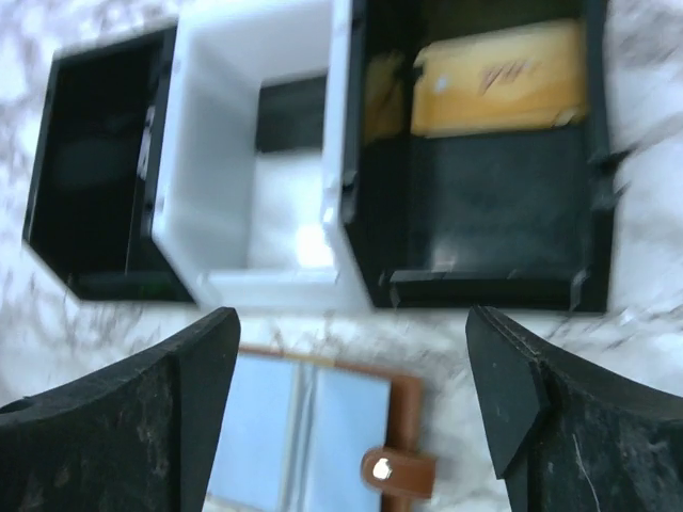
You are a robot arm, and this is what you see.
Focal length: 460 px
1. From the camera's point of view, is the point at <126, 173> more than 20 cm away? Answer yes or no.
yes
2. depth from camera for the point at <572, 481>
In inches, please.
Maybe 2.7 in.
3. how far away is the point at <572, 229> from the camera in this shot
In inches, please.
It's 9.6 in away.
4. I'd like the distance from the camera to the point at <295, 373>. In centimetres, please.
Around 30.4 cm.
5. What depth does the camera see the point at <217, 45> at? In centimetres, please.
That's 30.2 cm.
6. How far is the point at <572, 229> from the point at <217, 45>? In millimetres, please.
Close to 245 mm.
